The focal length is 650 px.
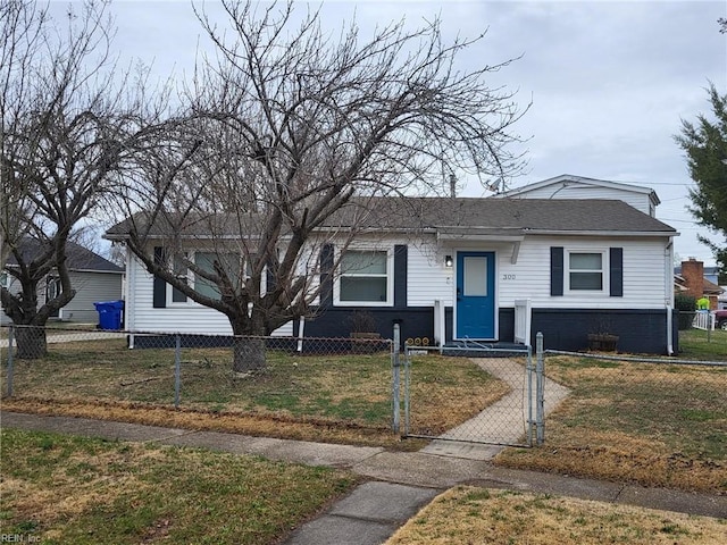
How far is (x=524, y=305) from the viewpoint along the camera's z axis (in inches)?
579

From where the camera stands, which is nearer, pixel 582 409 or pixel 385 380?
pixel 582 409

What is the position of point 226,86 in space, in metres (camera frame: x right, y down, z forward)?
(-1.91, -2.59, 9.02)

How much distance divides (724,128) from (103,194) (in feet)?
45.0

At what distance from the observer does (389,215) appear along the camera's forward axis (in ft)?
35.3

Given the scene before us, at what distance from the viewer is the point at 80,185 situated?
9328mm

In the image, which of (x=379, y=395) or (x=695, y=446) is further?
(x=379, y=395)

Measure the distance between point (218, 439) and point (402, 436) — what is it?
198 cm

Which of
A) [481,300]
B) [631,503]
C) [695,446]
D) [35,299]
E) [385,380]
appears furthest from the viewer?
[481,300]

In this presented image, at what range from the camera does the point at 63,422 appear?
7707mm

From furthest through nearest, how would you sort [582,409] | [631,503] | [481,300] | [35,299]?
[481,300] → [35,299] → [582,409] → [631,503]

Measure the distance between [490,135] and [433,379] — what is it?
15.0 ft

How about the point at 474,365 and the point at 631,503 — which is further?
the point at 474,365

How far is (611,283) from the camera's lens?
50.8 ft

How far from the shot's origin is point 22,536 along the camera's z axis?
13.7ft

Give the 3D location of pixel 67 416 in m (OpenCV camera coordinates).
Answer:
(-3.69, 1.79, 8.06)

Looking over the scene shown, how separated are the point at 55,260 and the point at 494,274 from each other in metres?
9.46

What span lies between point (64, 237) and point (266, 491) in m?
7.37

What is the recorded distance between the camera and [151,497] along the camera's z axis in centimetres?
491

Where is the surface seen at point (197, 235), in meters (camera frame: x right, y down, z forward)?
(-2.71, -0.60, 10.53)

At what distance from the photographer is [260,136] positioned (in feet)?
29.7

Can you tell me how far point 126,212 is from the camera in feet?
32.1

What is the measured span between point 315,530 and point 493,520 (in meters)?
1.23
